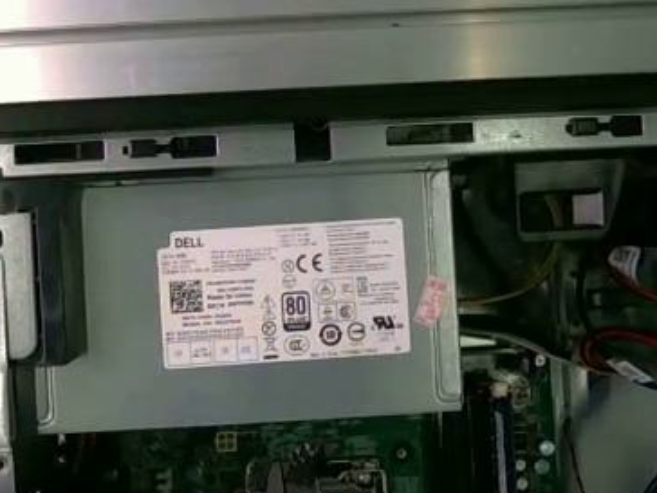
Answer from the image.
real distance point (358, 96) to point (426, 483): 9.2 inches
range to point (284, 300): 8.8 inches
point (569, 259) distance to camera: 15.2 inches
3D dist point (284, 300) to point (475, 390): 6.9 inches
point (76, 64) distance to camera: 14.3 inches
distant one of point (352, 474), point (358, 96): Point (352, 474)
